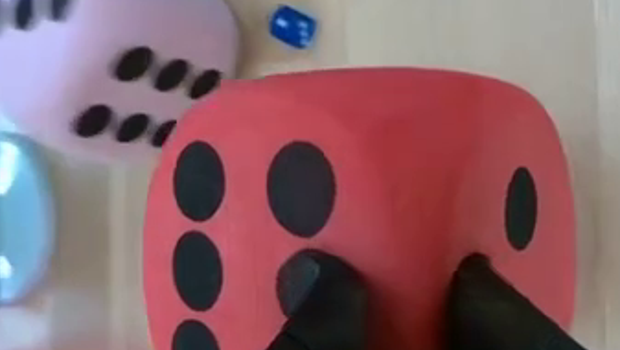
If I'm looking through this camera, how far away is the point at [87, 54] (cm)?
19.6 centimetres

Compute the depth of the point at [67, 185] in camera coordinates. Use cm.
31.4 centimetres

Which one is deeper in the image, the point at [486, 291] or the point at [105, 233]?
the point at [105, 233]

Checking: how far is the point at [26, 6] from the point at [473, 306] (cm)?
19.1 centimetres

